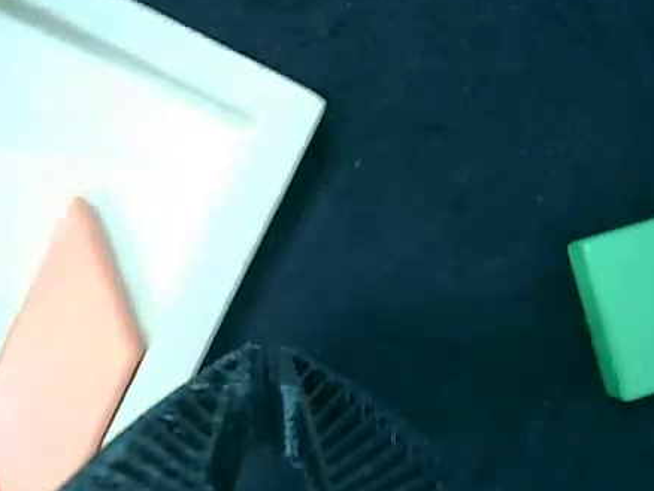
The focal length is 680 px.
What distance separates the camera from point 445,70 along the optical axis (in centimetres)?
15.2

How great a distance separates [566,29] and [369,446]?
10.6 centimetres

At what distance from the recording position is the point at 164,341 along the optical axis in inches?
5.59

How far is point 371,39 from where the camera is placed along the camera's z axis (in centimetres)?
15.1

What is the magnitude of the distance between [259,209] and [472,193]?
0.155 feet

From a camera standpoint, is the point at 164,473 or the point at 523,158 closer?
the point at 164,473

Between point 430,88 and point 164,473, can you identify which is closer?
point 164,473

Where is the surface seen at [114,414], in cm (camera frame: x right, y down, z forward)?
(-4.5, 3.6, 14.2)

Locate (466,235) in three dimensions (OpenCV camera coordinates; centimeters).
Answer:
(3.1, -0.2, 15.0)

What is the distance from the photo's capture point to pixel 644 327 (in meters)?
0.142

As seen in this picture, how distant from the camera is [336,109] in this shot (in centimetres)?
15.0

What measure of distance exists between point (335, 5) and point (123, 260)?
0.072 m

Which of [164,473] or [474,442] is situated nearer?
[164,473]

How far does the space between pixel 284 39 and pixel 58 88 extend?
4.9 cm

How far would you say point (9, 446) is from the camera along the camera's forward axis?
0.139 m

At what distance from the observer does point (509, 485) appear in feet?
0.483

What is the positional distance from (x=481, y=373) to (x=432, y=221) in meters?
0.035

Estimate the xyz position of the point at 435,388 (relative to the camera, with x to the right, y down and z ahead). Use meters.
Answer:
(0.024, 0.031, 0.147)

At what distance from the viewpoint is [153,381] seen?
0.464ft

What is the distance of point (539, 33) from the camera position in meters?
0.154
